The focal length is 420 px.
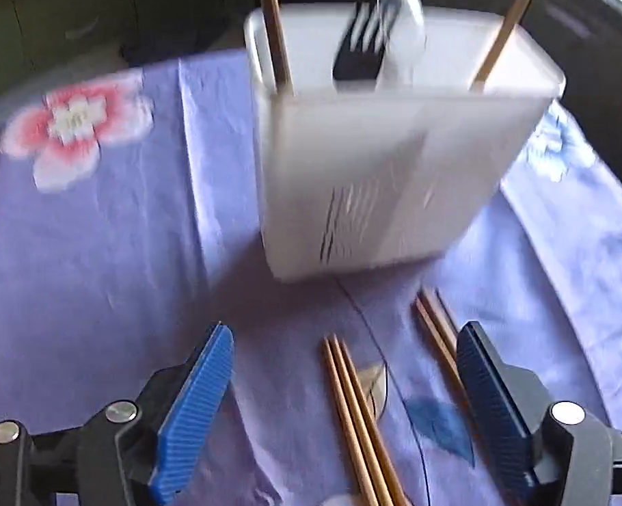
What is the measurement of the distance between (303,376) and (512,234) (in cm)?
19.7

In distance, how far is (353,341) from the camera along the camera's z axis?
25.8 cm

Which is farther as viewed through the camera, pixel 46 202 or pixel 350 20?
pixel 46 202

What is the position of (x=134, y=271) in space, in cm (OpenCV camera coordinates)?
(-12.1, 1.4, 27.0)

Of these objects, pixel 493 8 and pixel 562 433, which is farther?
pixel 493 8

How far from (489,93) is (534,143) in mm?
270

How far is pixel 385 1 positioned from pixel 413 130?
67 millimetres

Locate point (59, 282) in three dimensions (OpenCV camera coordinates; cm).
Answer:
(-17.9, 2.3, 26.0)

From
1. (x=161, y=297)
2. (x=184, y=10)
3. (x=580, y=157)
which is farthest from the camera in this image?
(x=184, y=10)

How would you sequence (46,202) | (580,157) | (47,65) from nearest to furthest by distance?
(46,202), (580,157), (47,65)

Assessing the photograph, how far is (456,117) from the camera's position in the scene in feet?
0.53

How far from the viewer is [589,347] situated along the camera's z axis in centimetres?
26.1

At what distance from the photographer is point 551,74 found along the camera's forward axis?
0.17 m

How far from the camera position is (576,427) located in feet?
0.21

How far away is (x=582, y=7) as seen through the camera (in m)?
0.53

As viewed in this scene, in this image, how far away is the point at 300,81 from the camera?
0.20 metres

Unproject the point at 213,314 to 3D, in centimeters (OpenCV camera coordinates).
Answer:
(-6.2, 3.9, 26.0)

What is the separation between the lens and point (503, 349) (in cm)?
26.0

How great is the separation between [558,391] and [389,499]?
13.9cm

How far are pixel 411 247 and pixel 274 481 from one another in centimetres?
16.9

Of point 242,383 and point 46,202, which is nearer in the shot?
point 242,383

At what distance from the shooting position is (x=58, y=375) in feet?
0.75
